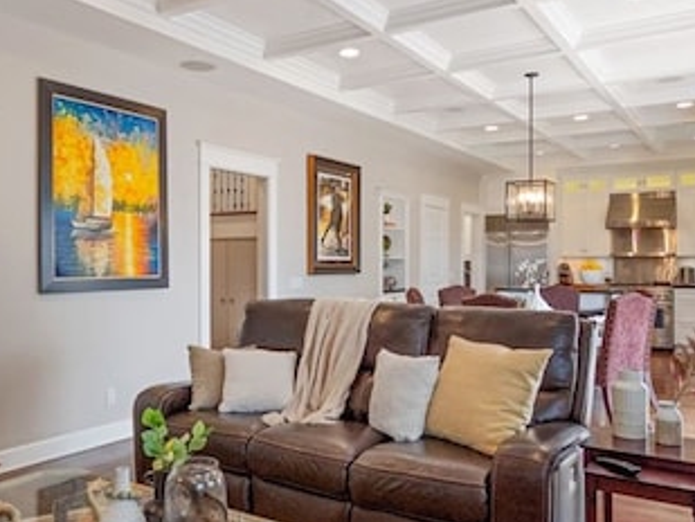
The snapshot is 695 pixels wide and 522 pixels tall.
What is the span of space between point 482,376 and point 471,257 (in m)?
7.42

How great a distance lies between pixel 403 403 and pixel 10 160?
8.96 ft

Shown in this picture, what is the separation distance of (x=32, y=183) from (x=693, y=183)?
8.48 m

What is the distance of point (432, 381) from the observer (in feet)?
9.65

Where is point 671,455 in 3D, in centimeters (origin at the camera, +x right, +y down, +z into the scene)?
(110, 66, 229)

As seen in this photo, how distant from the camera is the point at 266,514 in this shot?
112 inches

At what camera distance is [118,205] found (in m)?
4.45

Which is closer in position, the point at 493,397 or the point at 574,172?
the point at 493,397

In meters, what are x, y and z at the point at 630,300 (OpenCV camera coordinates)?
(1.79, 0.26, 4.30)

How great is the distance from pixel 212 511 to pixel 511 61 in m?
4.47

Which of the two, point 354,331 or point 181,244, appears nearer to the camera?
point 354,331

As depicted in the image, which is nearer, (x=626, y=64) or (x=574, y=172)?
(x=626, y=64)

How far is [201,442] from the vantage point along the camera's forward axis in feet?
5.78

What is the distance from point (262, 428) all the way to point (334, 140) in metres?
4.23

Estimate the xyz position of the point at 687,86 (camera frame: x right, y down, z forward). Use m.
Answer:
(3.05, -1.56, 6.18)

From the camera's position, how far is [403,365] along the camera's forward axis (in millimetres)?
2989

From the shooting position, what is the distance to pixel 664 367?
7878 mm

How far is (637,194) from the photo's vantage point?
31.4 ft

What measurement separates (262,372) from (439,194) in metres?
6.13

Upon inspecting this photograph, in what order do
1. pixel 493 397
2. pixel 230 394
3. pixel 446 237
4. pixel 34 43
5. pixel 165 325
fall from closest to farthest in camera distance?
pixel 493 397 → pixel 230 394 → pixel 34 43 → pixel 165 325 → pixel 446 237

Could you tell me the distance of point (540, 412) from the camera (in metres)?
2.84

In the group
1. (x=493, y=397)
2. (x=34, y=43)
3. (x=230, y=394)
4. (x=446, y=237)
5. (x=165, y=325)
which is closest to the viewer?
(x=493, y=397)

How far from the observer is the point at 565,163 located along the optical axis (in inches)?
387
